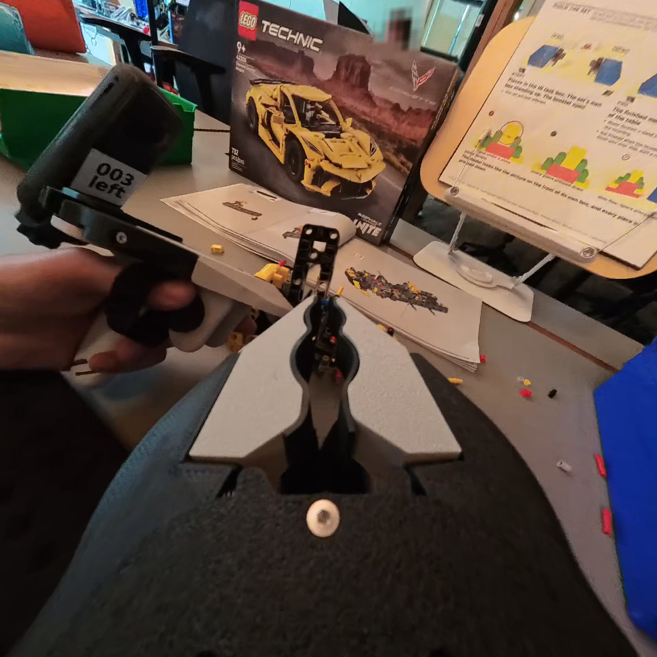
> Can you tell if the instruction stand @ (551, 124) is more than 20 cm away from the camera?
yes
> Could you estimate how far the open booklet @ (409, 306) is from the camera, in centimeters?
Around 40.5 cm.
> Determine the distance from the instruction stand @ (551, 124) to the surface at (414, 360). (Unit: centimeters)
Around 47.7 cm, point to point.
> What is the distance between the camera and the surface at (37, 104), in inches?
That's 13.8 in.
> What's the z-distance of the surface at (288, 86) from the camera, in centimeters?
It's about 46.7 cm away.
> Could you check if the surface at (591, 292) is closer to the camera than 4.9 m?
yes
